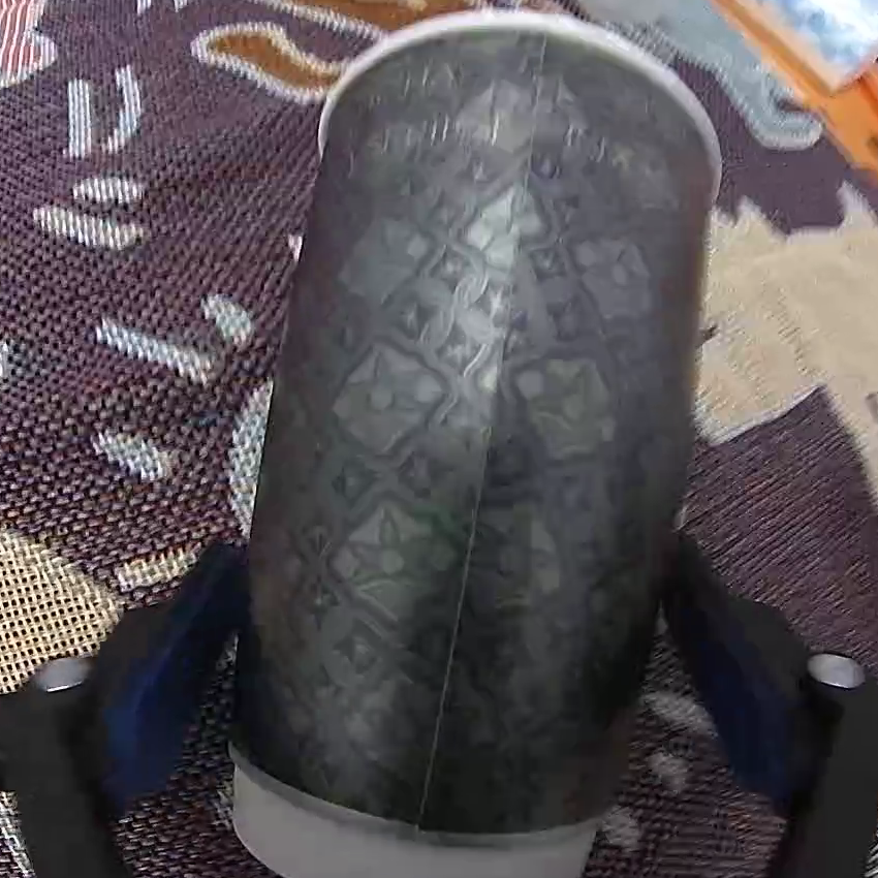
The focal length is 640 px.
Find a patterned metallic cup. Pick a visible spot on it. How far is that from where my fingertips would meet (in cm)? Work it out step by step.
Where the fingertips would meet: at (446, 543), depth ≈ 13.1 cm
Patterned metallic cup: at (478, 440), depth ≈ 8.3 cm
Ahead = object depth - fingertip depth = 8.3 - 13.1 = -4.8 cm
Right of the fingertips ≈ 0.4 cm
Down from the fingertips ≈ -2.7 cm
Straight-line distance = √(ahead² + right² + down²) = √((-4.8)² + 0.4² + (-2.7)²) = 5.5 cm
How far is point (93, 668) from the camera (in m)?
0.072
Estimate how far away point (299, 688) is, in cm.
8.2
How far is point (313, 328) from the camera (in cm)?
9.7
